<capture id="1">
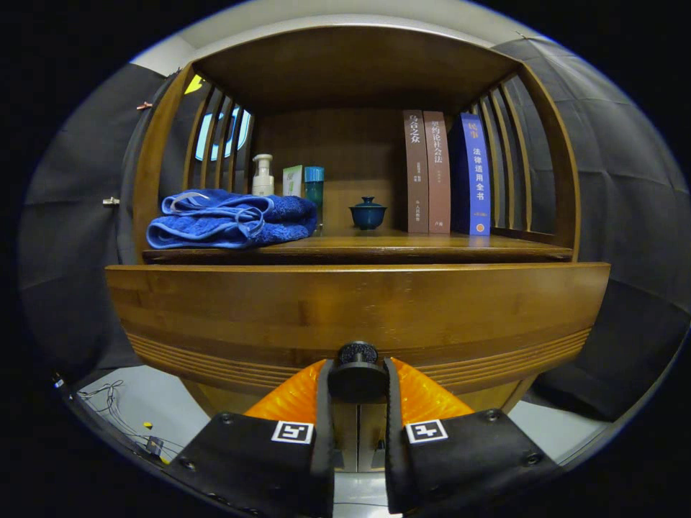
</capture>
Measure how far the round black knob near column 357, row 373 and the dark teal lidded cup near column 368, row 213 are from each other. ~0.359 meters.
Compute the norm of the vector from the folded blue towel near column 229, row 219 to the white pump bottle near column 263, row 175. ~0.270 meters.
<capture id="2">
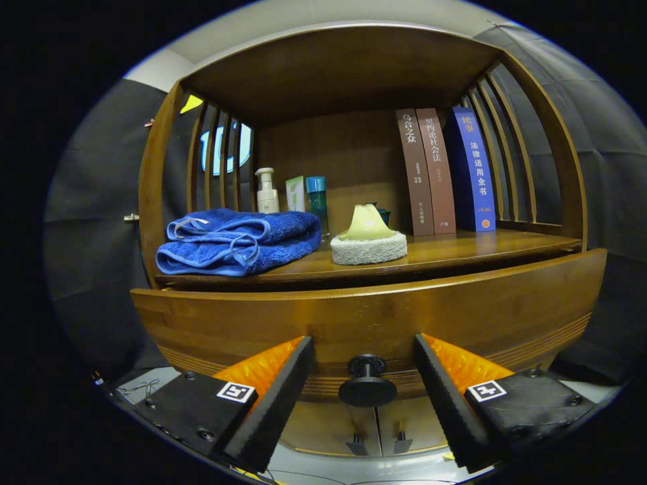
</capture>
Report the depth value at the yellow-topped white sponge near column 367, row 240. ~0.189 meters.
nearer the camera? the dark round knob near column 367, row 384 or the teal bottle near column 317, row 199 The dark round knob.
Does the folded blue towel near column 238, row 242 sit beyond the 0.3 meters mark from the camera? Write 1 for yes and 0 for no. 0
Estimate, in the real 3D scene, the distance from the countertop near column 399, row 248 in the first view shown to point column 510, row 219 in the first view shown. ~0.284 meters.
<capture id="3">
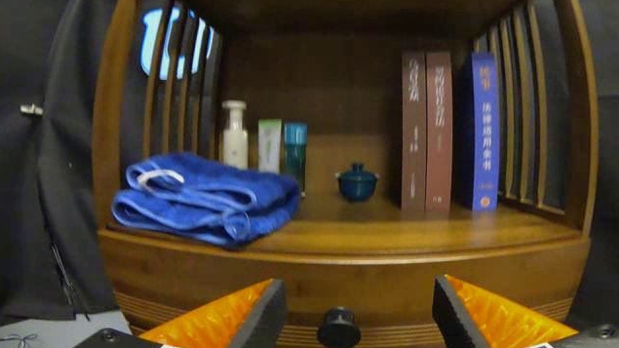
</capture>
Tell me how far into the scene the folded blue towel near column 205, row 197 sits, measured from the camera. ~0.319 meters.
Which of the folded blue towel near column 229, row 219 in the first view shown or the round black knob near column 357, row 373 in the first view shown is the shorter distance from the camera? The round black knob.
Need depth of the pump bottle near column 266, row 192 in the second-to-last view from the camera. ~0.436 meters.
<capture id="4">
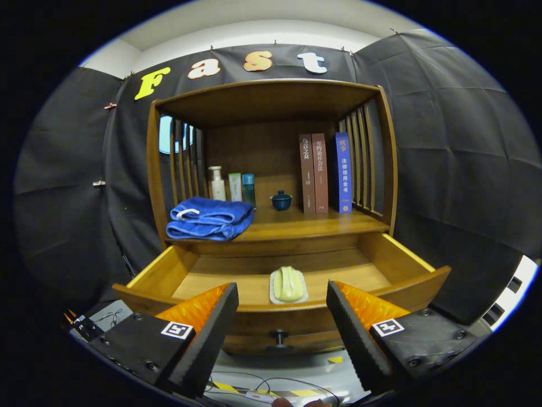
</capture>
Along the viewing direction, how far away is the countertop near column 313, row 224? ~0.438 meters.
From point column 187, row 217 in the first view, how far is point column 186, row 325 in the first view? ~0.136 meters.
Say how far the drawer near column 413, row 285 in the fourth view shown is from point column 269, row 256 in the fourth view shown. ~0.397 meters.
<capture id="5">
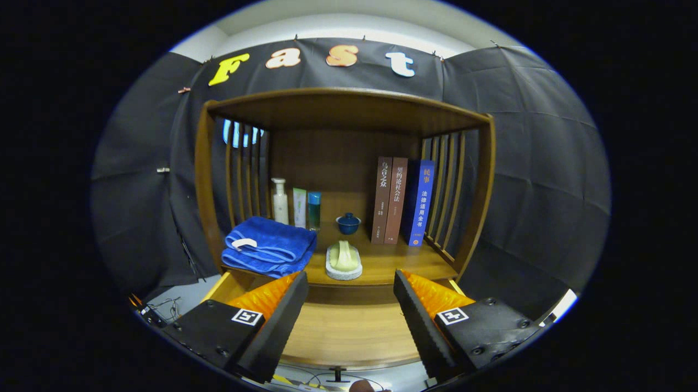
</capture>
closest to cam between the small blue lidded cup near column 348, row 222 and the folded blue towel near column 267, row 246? The folded blue towel.
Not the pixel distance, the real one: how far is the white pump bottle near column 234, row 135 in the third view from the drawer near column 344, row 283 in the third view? ~0.353 meters.
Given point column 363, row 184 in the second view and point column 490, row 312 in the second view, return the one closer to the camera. Point column 490, row 312 in the second view.
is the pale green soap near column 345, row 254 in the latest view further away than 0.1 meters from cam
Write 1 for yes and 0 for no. 1
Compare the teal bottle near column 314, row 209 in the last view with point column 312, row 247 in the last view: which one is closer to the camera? Point column 312, row 247 in the last view.
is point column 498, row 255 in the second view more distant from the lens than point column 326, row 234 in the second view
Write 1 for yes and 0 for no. 0
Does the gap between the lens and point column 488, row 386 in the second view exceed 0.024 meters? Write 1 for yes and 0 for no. 1
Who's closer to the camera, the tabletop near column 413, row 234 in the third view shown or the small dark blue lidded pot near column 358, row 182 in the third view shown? The tabletop.
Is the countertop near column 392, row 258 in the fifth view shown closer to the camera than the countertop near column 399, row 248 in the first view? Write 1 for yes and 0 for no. 0
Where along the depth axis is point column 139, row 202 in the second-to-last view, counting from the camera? ~1.019 meters.
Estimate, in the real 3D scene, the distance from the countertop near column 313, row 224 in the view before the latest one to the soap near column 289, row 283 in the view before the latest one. ~0.177 meters.
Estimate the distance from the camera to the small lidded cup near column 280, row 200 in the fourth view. ~0.595 meters.
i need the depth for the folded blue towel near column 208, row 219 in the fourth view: ~0.393 meters.
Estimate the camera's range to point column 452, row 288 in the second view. ~0.120 meters.
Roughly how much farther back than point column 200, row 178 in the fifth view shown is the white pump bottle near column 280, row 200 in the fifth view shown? ~0.261 meters.
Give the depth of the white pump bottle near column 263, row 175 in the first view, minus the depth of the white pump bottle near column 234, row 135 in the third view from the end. -0.102 meters.
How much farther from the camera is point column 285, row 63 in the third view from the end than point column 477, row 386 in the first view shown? 0.472 meters.
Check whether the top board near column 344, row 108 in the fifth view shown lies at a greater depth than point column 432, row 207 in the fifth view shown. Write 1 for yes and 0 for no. 0
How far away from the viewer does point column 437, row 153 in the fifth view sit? ~0.491 meters.
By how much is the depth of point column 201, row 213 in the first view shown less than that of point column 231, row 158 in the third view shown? 0.318 meters.
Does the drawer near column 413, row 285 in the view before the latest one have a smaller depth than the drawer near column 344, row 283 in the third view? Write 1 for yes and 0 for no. 1
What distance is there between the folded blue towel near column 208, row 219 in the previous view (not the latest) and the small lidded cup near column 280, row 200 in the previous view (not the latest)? ~0.269 meters.
